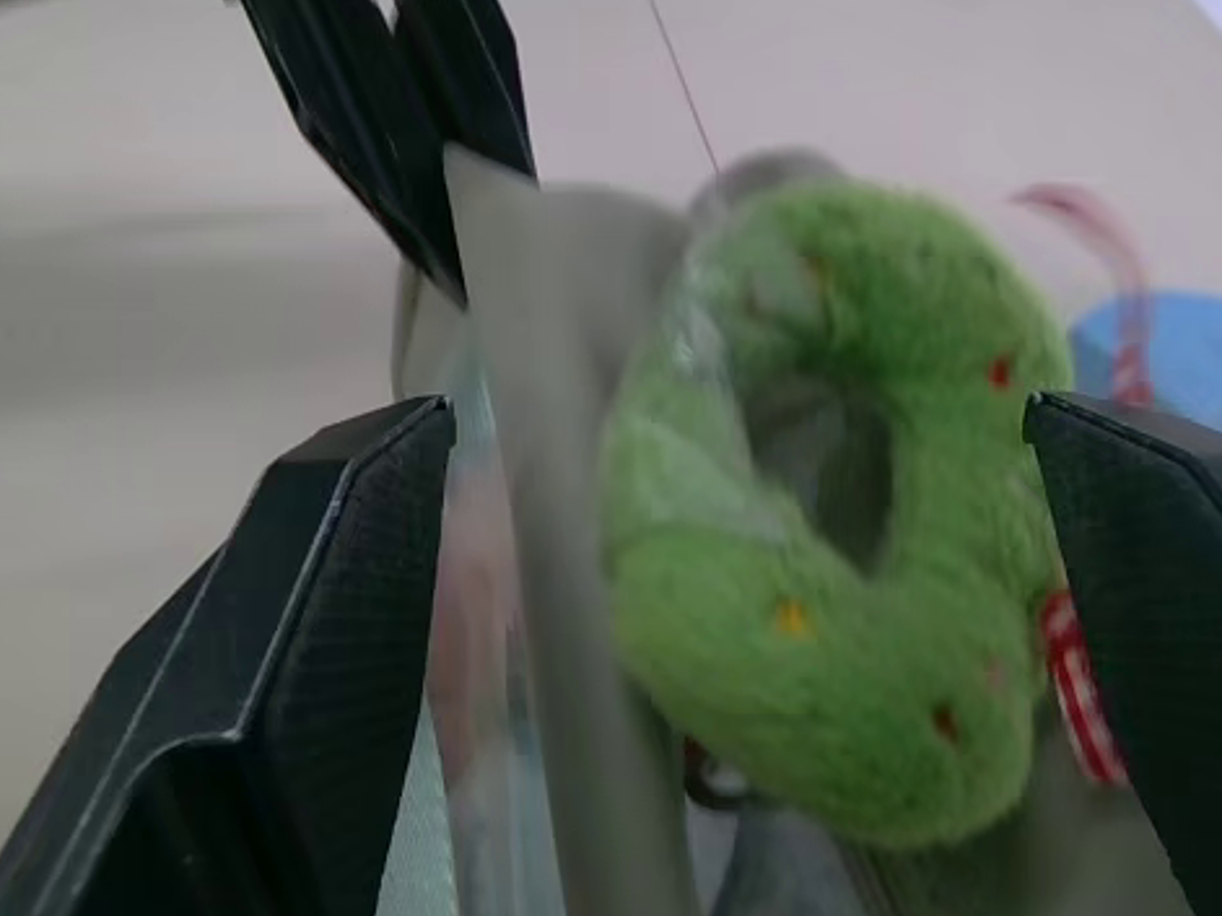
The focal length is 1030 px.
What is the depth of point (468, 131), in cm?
15.9
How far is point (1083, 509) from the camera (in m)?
0.092
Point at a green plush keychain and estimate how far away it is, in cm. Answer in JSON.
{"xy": [867, 686], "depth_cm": 10.1}
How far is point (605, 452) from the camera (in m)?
0.114
